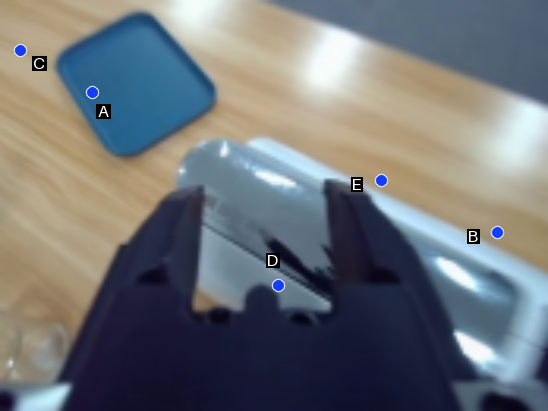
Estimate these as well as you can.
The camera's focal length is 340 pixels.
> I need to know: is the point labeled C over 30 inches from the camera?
no
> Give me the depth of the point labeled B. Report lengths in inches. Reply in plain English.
From the viewpoint of this photo, the point labeled B is 15.3 inches away.
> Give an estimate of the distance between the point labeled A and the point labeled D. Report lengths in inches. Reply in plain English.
A string stretched from the point labeled A to the point labeled D would measure 18.6 inches.
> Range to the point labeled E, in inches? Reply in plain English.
The camera sees the point labeled E at a depth of 16.5 inches.
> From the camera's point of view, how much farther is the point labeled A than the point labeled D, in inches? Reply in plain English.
The extra depth of the point labeled A over the point labeled D is 13.1 inches.
